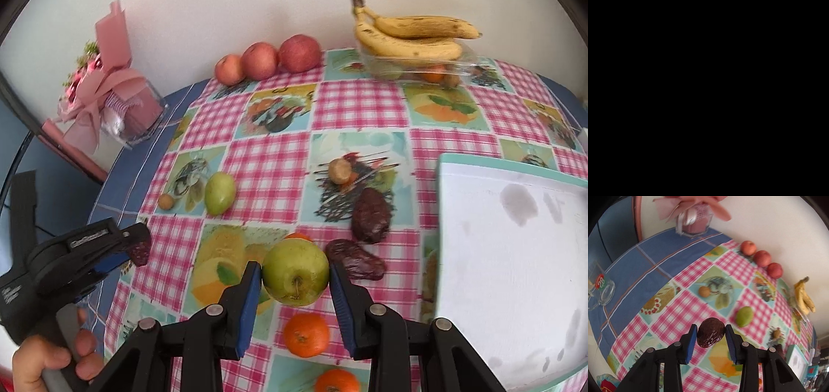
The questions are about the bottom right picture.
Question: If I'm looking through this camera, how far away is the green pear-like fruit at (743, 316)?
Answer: ~189mm

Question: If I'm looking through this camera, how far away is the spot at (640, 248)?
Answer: ~235mm

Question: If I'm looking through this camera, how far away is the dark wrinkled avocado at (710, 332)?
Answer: ~109mm

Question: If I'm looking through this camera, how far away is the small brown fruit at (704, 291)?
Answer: ~203mm

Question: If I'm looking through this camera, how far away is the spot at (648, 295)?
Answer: ~185mm

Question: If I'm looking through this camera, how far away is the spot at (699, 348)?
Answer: ~169mm

